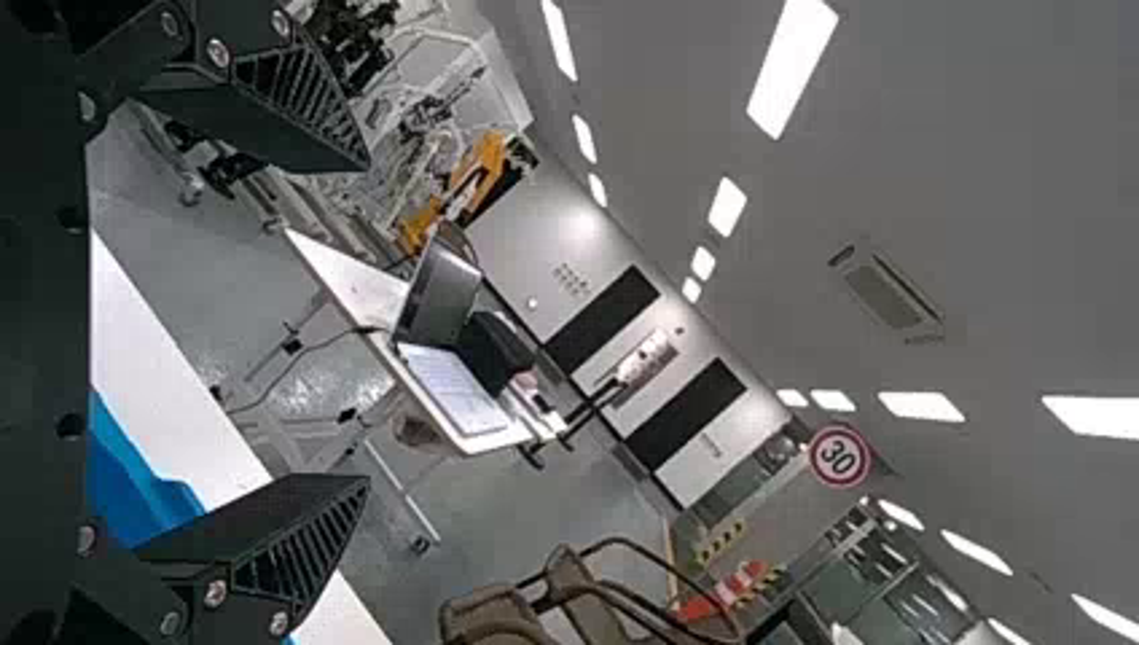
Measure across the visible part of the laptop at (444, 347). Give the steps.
Physical size ≈ 38.1 cm
Opposite edges: (426, 247), (460, 432)
Apparent size = √((460 − 426)² + (432 − 247)²) = 188 px
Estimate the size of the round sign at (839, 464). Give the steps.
Physical size ≈ 47.1 cm
Opposite edges: (839, 425), (839, 487)
Apparent size = 487 − 425 = 62 px
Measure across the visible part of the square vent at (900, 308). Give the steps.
Physical size ≈ 84.1 cm
Opposite edges: (843, 251), (934, 342)
Apparent size = √((934 − 843)² + (342 − 251)²) = 129 px
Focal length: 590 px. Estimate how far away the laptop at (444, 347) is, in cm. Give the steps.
Distance from the camera = focal length × physical size / apparent size = 590 × 38.1 / 188 = 119.6 cm
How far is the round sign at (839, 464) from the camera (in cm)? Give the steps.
Distance from the camera = focal length × physical size / apparent size = 590 × 47.1 / 62 = 448.2 cm
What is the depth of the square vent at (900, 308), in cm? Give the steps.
Distance from the camera = focal length × physical size / apparent size = 590 × 84.1 / 129 = 384.6 cm
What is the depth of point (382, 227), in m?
5.54
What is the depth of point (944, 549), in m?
7.66
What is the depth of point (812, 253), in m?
4.54
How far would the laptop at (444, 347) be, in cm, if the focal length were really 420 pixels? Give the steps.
Distance from the camera = focal length × physical size / apparent size = 420 × 38.1 / 188 = 85.1 cm
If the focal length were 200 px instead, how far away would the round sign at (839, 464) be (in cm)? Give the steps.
Distance from the camera = focal length × physical size / apparent size = 200 × 47.1 / 62 = 151.9 cm
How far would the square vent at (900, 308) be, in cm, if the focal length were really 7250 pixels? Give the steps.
Distance from the camera = focal length × physical size / apparent size = 7250 × 84.1 / 129 = 4726.6 cm
